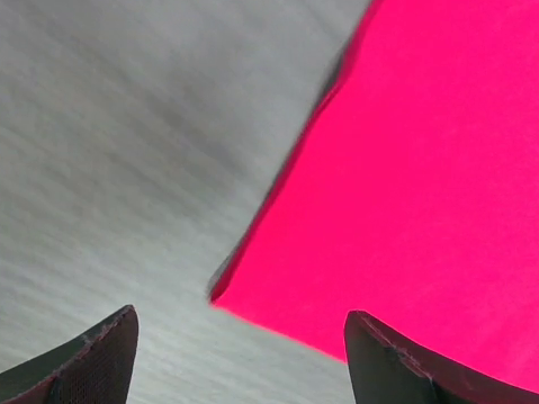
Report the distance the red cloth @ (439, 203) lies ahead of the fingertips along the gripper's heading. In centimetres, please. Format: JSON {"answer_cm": 9}
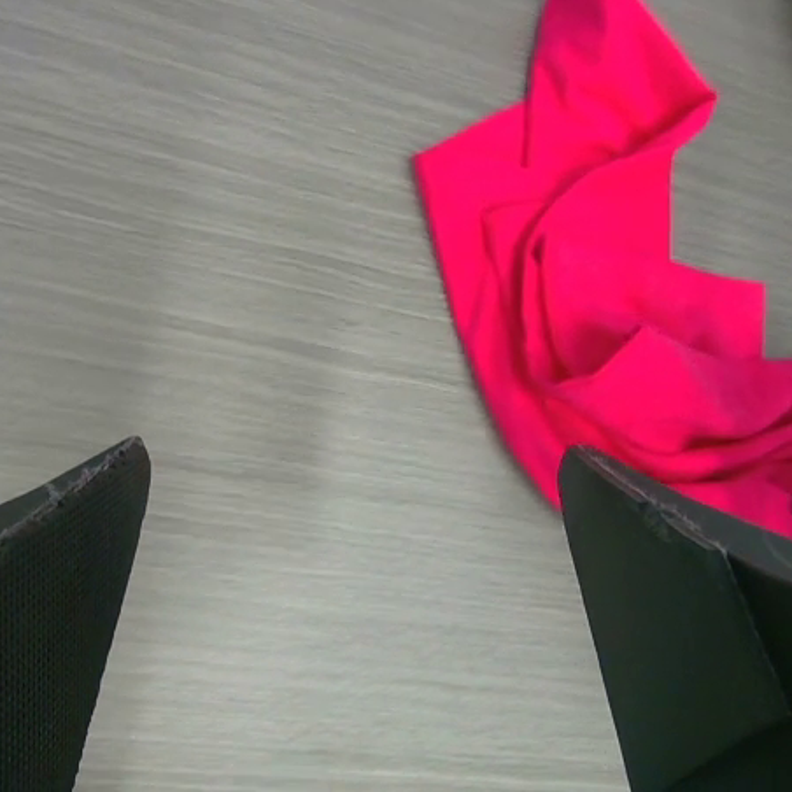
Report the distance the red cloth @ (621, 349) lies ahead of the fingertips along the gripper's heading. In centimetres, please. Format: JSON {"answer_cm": 14}
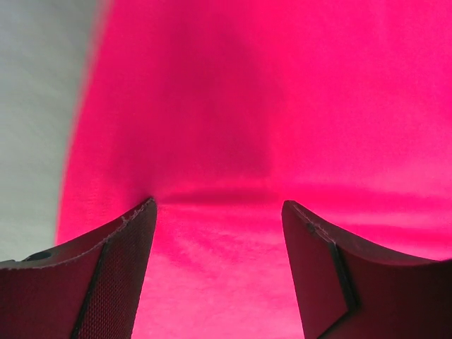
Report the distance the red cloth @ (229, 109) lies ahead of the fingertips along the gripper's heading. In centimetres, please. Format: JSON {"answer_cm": 3}
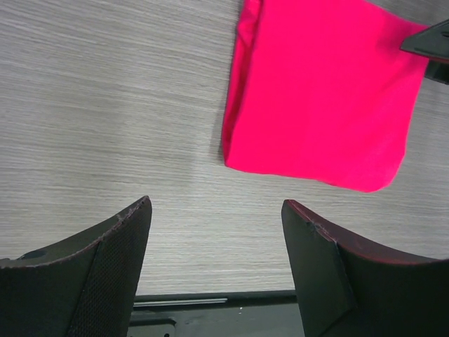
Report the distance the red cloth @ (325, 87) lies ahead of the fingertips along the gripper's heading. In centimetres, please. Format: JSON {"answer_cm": 21}
